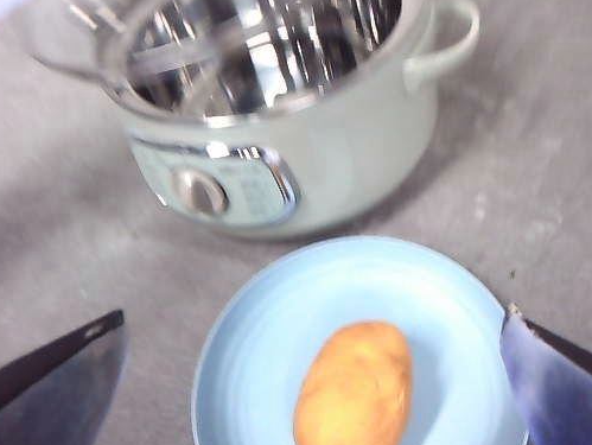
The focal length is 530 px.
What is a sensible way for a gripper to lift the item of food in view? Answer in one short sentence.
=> Grip it gently across its narrower sides so it doesn't slip or bruise.
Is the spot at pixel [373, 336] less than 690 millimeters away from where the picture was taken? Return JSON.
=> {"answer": true}
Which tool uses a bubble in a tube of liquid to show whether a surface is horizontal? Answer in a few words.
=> A spirit level
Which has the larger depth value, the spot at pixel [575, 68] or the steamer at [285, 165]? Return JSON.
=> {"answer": "spot at pixel [575, 68]"}
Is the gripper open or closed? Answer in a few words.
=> It's open.
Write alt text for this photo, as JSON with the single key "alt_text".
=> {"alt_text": "An orange-brown, potato-like item on a light blue plate, beside a pale green cooking pot on a grey surface."}
